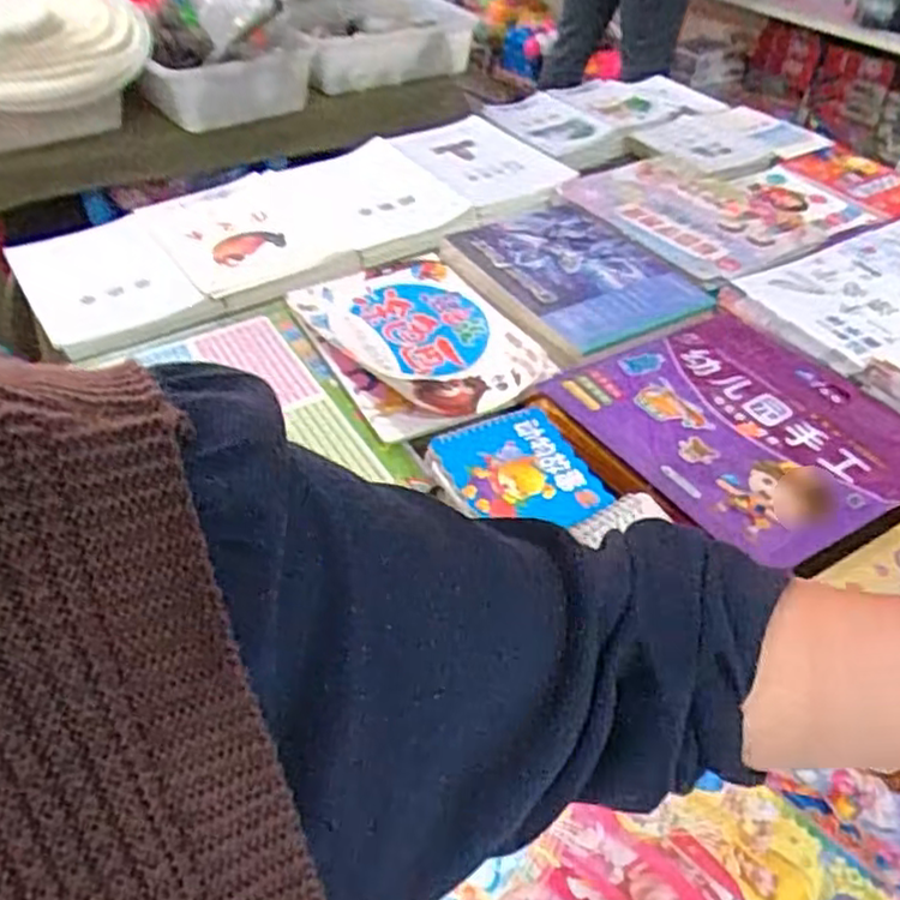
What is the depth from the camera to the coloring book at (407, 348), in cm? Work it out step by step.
Opposite edges: (287, 295), (558, 370)
True span across the view ≈ 31.8 cm
Span in pixels = √((558 - 287)² + (370 - 295)²) = 281 px
Focal length ≈ 830 px
Depth = focal length · true span / span in pixels = 830 · 31.8 / 281 = 93.9 cm
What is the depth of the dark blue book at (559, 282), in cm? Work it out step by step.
Opposite edges: (440, 248), (713, 305)
True span across the view ≈ 34.1 cm
Span in pixels = √((713 - 440)² + (305 - 248)²) = 279 px
Depth = focal length · true span / span in pixels = 830 · 34.1 / 279 = 101.4 cm
